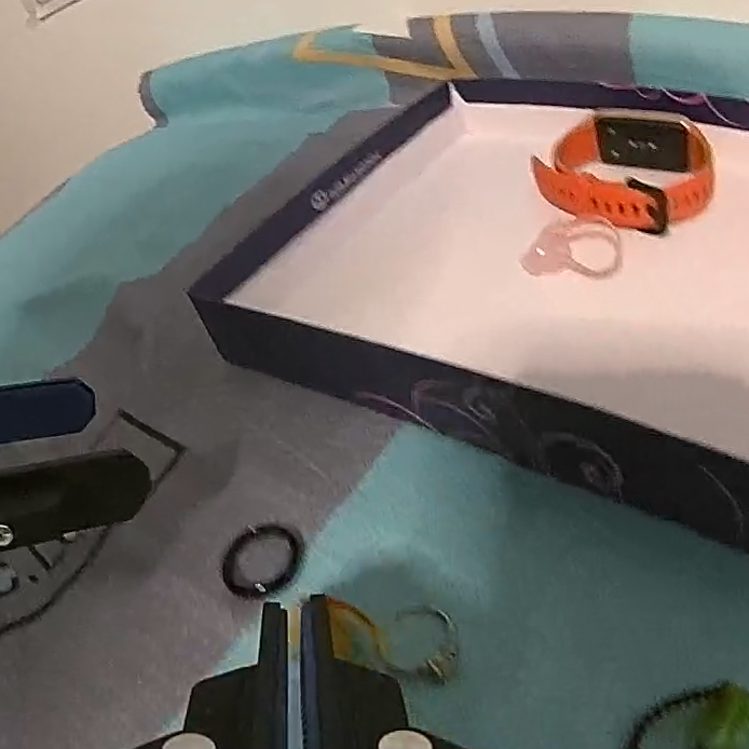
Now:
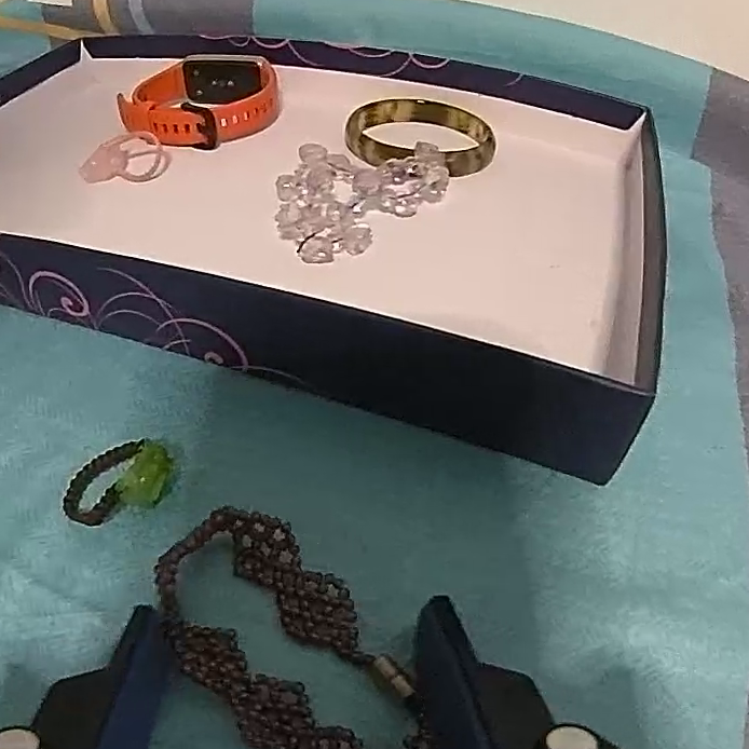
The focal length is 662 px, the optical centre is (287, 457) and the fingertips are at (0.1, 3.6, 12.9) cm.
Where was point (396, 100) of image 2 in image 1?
out of view
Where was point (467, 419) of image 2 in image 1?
out of view
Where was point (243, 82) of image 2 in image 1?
[667, 146]
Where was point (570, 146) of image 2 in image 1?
out of view
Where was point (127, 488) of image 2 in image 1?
out of view
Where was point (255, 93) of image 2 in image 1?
[691, 163]
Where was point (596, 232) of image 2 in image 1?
out of view
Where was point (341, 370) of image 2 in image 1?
out of view
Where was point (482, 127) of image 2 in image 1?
out of view
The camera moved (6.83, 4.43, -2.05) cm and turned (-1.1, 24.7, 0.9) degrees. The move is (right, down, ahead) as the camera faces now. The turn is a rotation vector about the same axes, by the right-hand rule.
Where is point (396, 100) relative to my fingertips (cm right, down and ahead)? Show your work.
In image 1: out of view, so can't triangulate
Depth: about 26.0 cm
Right of the camera: about 4.8 cm
Down from the camera: about -15.8 cm
Offset = (right, down, depth) - fingertips = (4.8, -15.8, 26.0) - (0.1, 3.6, 12.9) = (4.7, -19.4, 13.1) cm
Would closing now pinch that exact spot? no
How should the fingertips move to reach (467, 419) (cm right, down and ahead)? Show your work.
In image 1: out of view, so can't triangulate
Depth: about 14.9 cm
Right of the camera: about 4.2 cm
Down from the camera: about -0.9 cm
Offset = (right, down, depth) - fingertips = (4.2, -0.9, 14.9) - (0.1, 3.6, 12.9) = (4.1, -4.5, 2.0) cm
Would closing now pinch that exact spot? no
